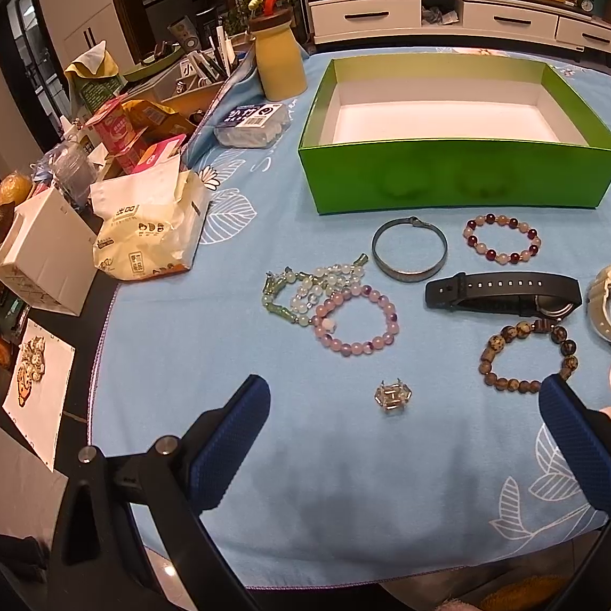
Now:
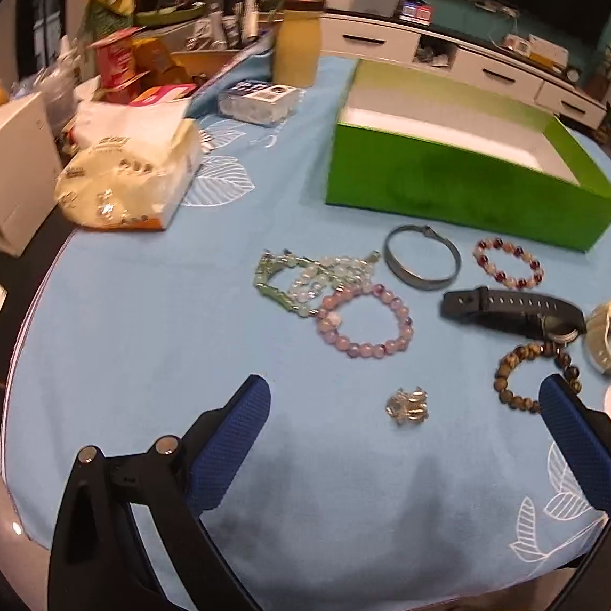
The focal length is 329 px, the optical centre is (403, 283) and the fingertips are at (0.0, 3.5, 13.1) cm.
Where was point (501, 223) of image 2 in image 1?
[497, 196]
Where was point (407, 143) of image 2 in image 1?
[376, 148]
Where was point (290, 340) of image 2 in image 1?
[294, 348]
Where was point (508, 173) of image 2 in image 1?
[491, 149]
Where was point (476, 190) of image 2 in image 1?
[464, 170]
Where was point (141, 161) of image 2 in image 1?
[153, 222]
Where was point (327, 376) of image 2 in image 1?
[324, 375]
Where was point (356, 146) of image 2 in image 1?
[327, 163]
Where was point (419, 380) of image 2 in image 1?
[403, 371]
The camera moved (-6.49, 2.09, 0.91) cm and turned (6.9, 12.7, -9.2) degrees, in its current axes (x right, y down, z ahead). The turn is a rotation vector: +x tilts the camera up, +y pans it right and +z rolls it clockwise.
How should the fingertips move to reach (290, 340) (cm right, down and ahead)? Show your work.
Same point in image 1: (294, 348)
Lens distortion: small
Corrected for the turn = (294, 348) rotated by (-6.9, -12.7, 9.2) degrees = (186, 373)
Disparity in x = 186 - 290 = -104 px
Pixels from centre = 186 - 403 = -217 px
Depth = (focal length × move right - pixels from centre × move ahead) / disparity = (329 × (-6.49) - (-217) × 0.91) / (-104) = (-2135.21 - (-197.47)) / (-104) = -1937.74 / (-104) = 18.6 cm
Right of the camera ≈ -6.8 cm
Down from the camera ≈ 3.4 cm
Offset = (right, down, depth) - fingertips = (-6.8, 3.4, 18.6) - (0.0, 3.5, 13.1) = (-6.8, -0.1, 5.5) cm
Between the fingers? no
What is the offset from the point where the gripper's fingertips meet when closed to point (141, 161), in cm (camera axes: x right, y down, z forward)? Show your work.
Same point in image 1: (153, 222)
Lens distortion: noticeable, but triangulation still works here
Corrected for the turn = (153, 222) rotated by (-6.9, -12.7, 9.2) degrees = (36, 200)
Disparity in x = 36 - 141 = -105 px
Pixels from centre = 36 - 403 = -367 px
Depth = (focal length × move right - pixels from centre × move ahead) / disparity = (329 × (-6.49) - (-367) × 0.91) / (-105) = (-2135.21 - (-333.97)) / (-105) = -1801.24 / (-105) = 17.2 cm
Right of the camera ≈ -19.4 cm
Down from the camera ≈ -9.0 cm
Offset = (right, down, depth) - fingertips = (-19.4, -9.0, 17.2) - (0.0, 3.5, 13.1) = (-19.4, -12.5, 4.1) cm
Between the fingers? no
